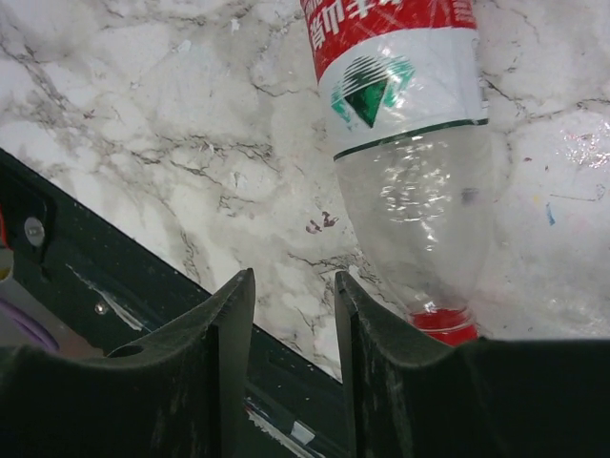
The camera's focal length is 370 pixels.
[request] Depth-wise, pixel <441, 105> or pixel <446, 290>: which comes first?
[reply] pixel <441, 105>
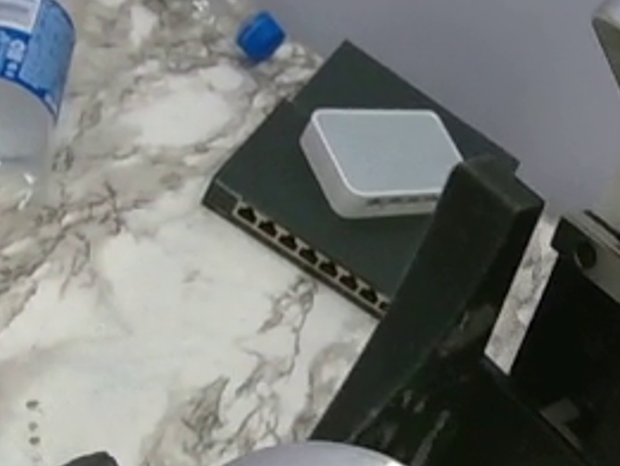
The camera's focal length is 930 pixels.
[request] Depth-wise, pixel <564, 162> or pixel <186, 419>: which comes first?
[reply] pixel <186, 419>
